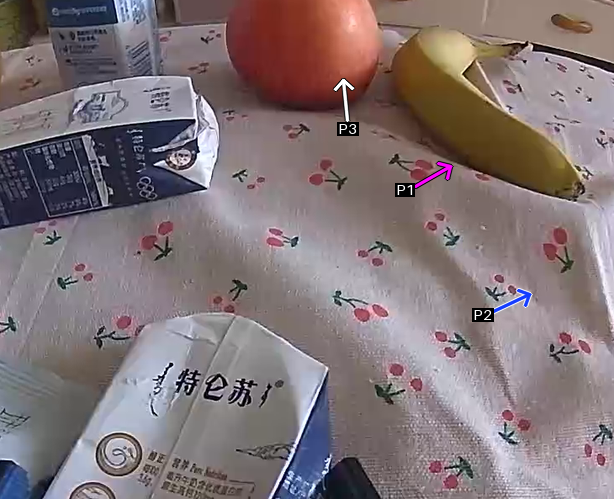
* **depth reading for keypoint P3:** 24.0 cm
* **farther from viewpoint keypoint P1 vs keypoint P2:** Keypoint P1
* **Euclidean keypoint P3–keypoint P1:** 6.9 cm
